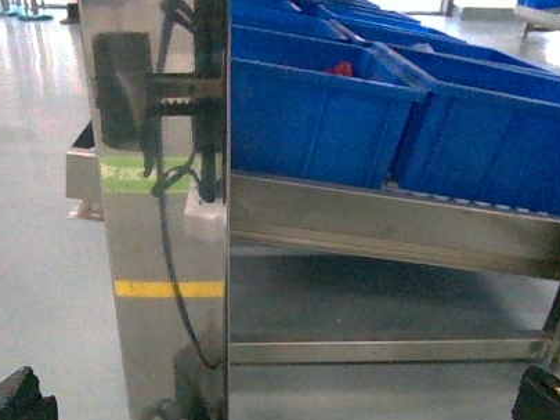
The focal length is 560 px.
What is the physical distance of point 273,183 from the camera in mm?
819

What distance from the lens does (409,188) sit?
91.0 cm

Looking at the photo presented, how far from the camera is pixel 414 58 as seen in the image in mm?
1145

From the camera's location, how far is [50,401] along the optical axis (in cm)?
9.6

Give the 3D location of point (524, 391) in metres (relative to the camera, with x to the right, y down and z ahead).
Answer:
(0.042, 0.031, 0.097)

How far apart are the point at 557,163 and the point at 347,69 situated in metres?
0.401

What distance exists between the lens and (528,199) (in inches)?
37.07

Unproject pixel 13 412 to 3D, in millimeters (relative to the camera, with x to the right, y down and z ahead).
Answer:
(-41, 31, 80)

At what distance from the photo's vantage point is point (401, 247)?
89.4 cm

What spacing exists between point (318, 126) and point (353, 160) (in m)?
0.080

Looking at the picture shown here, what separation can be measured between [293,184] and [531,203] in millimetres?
406

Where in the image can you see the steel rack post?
(150, 267)

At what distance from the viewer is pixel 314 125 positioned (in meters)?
0.835

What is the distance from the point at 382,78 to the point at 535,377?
3.114 feet

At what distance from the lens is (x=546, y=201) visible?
0.944m
